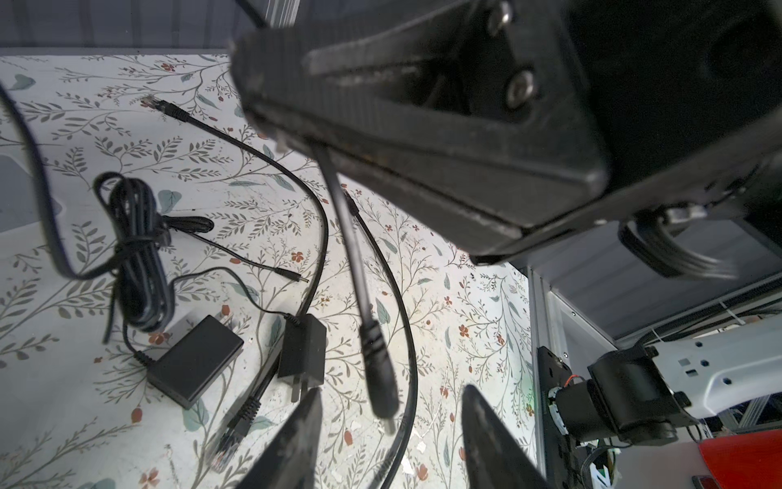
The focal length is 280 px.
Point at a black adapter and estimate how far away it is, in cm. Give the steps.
Pixel: (185, 371)
Endpoints: (176, 343), (215, 378)
Size in pixels = √((215 - 176)² + (378 - 343)²) = 52 px
Real size ≈ 3.5 cm
Depth = focal length × real size / size in pixels = 280 × 3.5 / 52 = 18.8 cm
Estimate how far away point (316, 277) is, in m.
0.312
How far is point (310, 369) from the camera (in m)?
0.231
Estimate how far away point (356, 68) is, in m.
0.069
